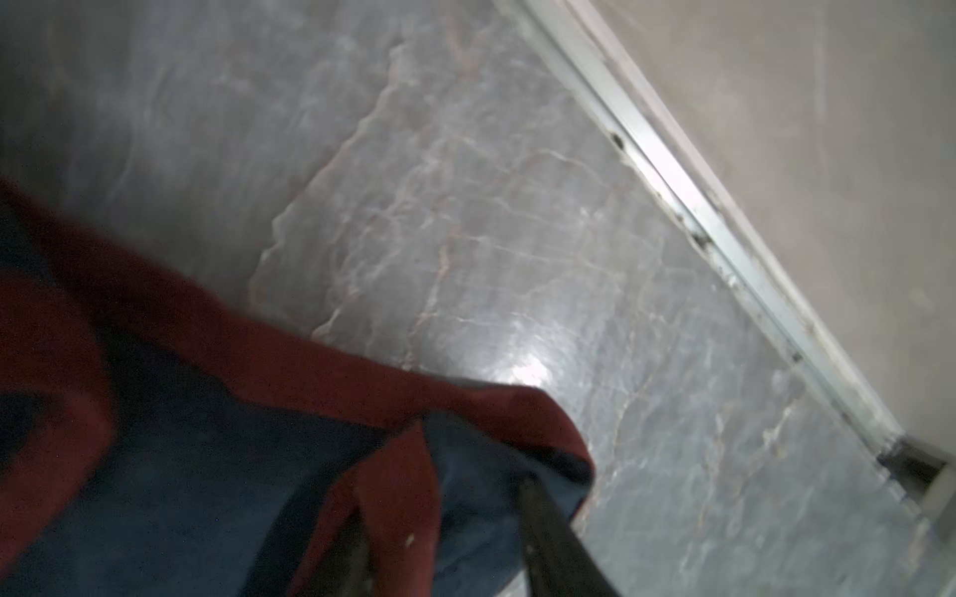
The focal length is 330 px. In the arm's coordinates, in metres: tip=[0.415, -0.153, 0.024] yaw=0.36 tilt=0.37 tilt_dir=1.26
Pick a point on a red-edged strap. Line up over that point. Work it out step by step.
Red-edged strap: at (399, 496)
Where the gripper would land: (445, 457)
Error right in the picture ≈ -0.016 m
Error up in the picture ≈ 0.009 m, after correcting for the viewing angle (in raw pixels, the point is below the landing spot)
Picture right, in the arm's axes = (cos(yaw), sin(yaw)) = (cos(0.36), sin(0.36)) = (0.936, 0.352)
Picture up, in the arm's axes = (-sin(yaw), cos(yaw)) = (-0.352, 0.936)
Move = error right * picture right + error up * picture up = -0.016 * (0.936, 0.352) + 0.009 * (-0.352, 0.936) = (-0.018, 0.003) m
New position = tip + move = (0.415, -0.153) + (-0.018, 0.003) = (0.397, -0.150) m
Distance to move = sqrt((-0.018)^2 + 0.003^2) = 0.018 m
Lined up before the move (within 0.02 m)? 0.018 < 0.02, so yes
